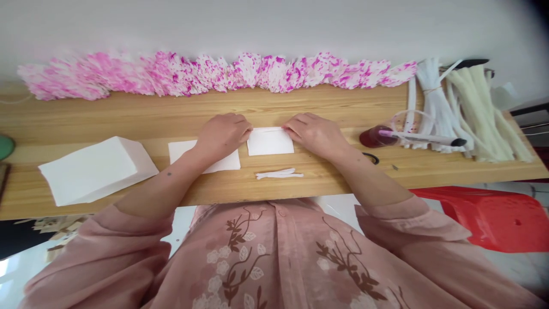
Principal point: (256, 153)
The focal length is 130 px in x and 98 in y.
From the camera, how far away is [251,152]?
0.280 metres

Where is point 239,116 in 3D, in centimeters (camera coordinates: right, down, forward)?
(-3.0, -8.9, 24.3)

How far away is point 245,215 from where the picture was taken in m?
0.210

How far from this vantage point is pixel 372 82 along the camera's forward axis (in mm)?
316

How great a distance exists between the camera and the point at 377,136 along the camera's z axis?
10.66 inches

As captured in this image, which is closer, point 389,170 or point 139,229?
point 139,229

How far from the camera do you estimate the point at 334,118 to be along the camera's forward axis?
0.309m

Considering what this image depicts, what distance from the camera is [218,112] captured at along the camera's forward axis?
0.305m

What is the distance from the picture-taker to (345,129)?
305 millimetres

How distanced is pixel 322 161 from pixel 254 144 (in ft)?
0.491

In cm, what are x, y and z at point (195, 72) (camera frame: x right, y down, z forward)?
(-12.6, -22.2, 27.6)

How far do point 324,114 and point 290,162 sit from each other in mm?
171

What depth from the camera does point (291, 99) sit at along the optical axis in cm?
31.7

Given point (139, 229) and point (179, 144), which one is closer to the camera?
point (139, 229)

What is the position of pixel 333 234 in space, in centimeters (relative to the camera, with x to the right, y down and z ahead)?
(10.8, 14.9, 18.8)

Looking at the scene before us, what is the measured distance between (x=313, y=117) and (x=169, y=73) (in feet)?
0.965

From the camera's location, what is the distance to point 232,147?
23.4 cm

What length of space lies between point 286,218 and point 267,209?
39 mm

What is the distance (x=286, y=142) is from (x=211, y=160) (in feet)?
0.518

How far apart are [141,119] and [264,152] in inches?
11.52
